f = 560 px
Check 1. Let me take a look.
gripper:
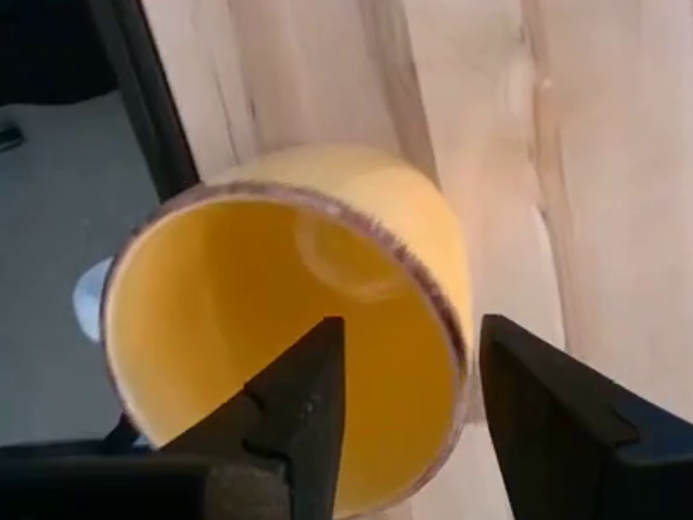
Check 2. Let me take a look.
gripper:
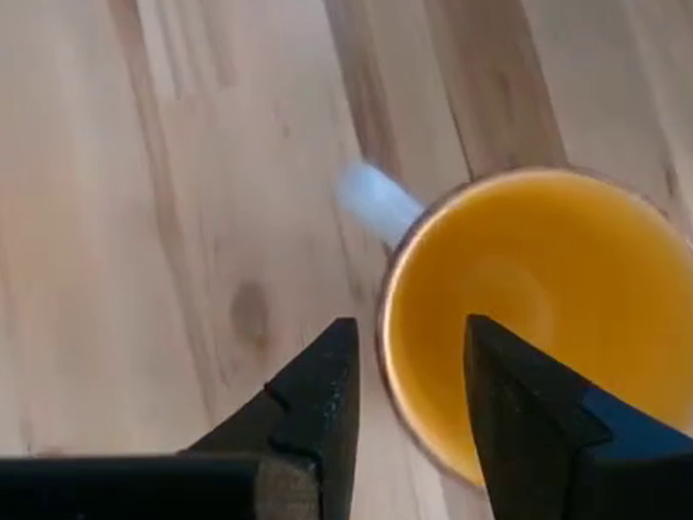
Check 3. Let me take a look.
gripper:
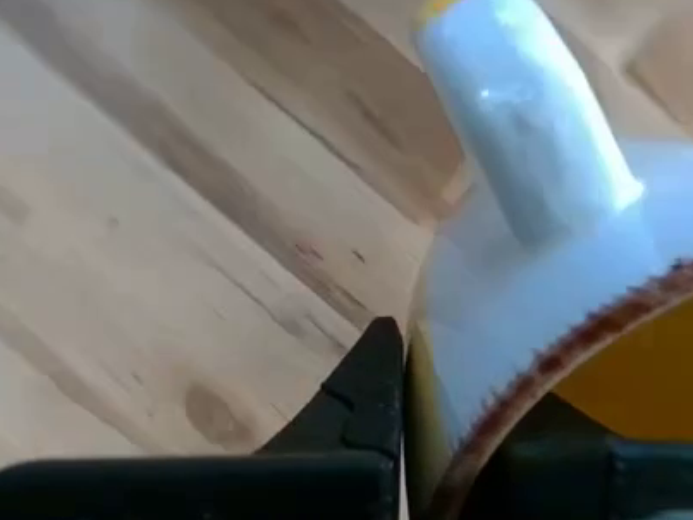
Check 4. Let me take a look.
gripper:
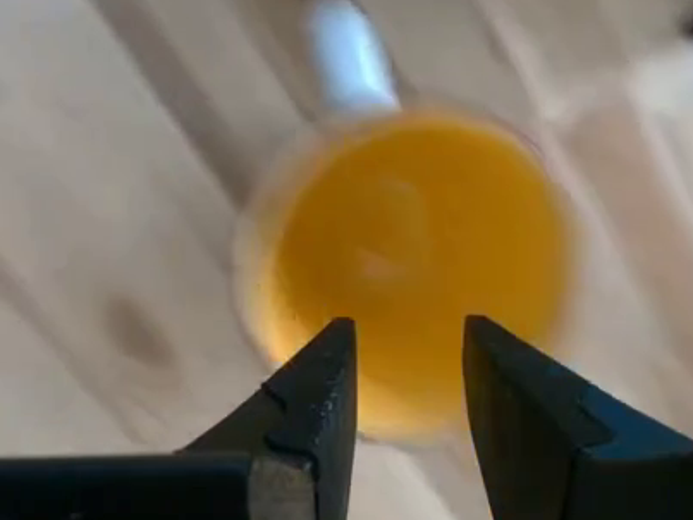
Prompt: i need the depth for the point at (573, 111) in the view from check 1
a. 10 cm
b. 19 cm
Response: b

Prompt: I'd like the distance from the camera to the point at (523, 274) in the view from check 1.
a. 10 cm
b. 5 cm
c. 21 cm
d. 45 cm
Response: c

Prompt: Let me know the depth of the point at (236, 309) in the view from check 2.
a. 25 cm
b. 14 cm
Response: a

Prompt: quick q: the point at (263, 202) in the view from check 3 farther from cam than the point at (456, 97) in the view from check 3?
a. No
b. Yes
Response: b

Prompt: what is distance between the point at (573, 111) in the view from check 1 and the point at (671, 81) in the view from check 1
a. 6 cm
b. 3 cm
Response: b

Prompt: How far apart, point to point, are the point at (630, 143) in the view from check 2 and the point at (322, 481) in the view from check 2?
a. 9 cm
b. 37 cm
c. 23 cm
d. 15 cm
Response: c

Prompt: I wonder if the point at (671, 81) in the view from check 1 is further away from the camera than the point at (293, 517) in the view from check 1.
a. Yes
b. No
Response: a

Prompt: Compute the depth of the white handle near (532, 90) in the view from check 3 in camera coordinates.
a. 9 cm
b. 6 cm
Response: b

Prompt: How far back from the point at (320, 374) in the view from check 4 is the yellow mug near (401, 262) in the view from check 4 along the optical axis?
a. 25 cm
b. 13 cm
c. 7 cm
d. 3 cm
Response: c

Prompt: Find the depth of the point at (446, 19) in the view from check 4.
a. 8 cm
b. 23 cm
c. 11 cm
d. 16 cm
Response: b

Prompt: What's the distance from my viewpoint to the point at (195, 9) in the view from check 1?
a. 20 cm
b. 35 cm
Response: a

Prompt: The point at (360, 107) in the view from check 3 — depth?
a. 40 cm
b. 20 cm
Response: b

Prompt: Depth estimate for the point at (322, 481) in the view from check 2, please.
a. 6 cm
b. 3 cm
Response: a

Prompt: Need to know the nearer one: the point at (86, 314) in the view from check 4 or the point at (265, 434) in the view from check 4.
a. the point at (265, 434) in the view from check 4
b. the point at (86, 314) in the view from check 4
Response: a

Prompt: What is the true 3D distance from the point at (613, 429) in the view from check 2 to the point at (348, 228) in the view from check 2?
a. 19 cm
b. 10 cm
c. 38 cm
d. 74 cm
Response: a

